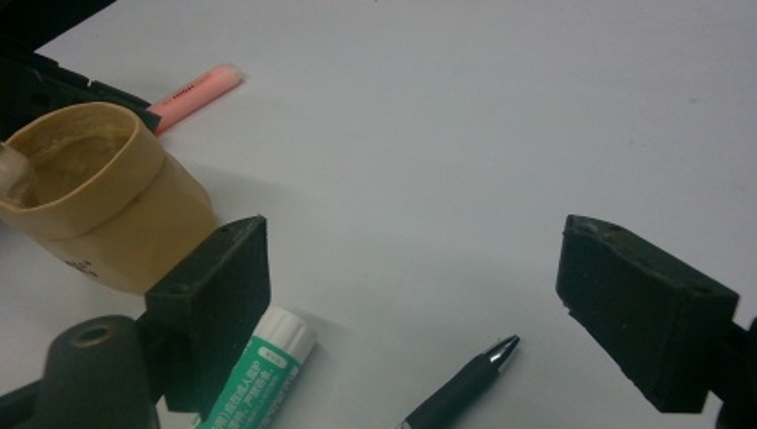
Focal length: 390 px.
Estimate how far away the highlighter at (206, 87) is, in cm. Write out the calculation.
Actual size ≈ 7.3 cm
Endpoints: (162, 115), (237, 68)
Size in pixels = √((237 − 162)² + (115 − 68)²) = 89 px
Depth = focal length × actual size ÷ size in pixels = 390 × 7.3 ÷ 89 = 32.0 cm
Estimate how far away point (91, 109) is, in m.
0.19
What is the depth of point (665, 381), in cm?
6.7
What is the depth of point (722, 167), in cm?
19.3
